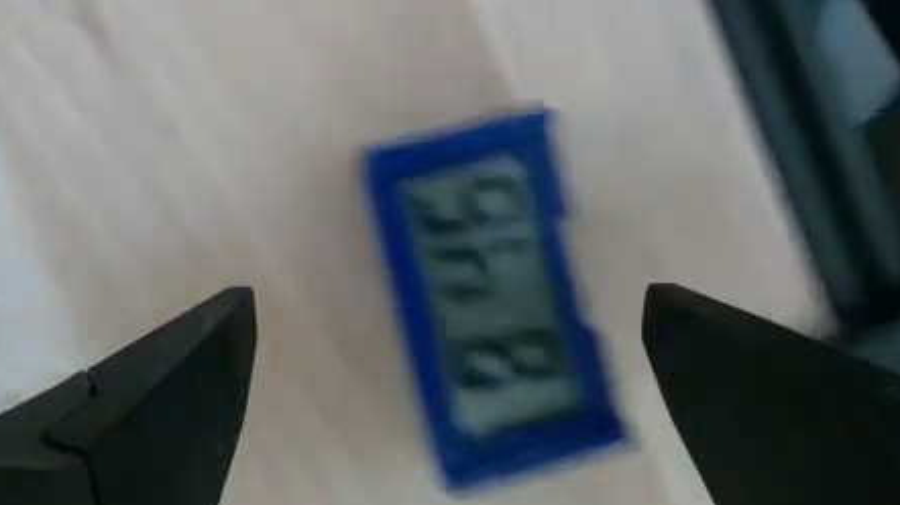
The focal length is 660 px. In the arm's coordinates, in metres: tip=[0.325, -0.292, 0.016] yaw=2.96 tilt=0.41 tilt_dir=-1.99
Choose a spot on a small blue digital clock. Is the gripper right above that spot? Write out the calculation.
Small blue digital clock: pixel (465, 184)
Spot straight below the gripper: (433, 298)
Error right in the image ≈ 0.006 m
Error up in the image ≈ 0.021 m
Image right, in the arm's axes = (cos(yaw), sin(yaw)) = (cos(2.96), sin(2.96)) = (-0.984, 0.181)
Image up, in the arm's axes = (-sin(yaw), cos(yaw)) = (-0.181, -0.984)
Move = error right · image right + error up · image up = 0.006 · (-0.984, 0.181) + 0.021 · (-0.181, -0.984) = (-0.010, -0.020) m
New position = tip + move = (0.325, -0.292) + (-0.010, -0.020) = (0.315, -0.312) m
Distance to move = √((-0.010)² + (-0.020)²) = 0.022 m
Lined up (within 0.02 m)? 0.022 ≥ 0.02, so no
